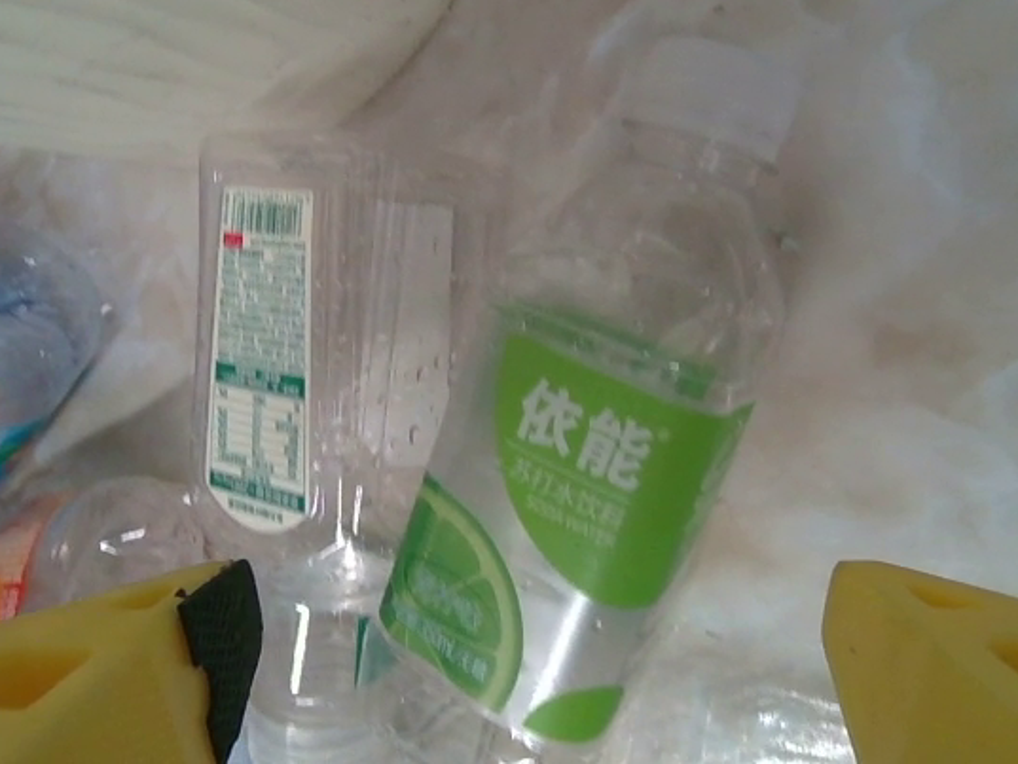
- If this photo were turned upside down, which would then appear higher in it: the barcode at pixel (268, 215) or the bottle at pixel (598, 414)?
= the bottle
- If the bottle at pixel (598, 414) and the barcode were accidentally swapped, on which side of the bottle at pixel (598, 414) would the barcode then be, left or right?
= right
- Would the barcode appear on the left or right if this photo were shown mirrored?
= right
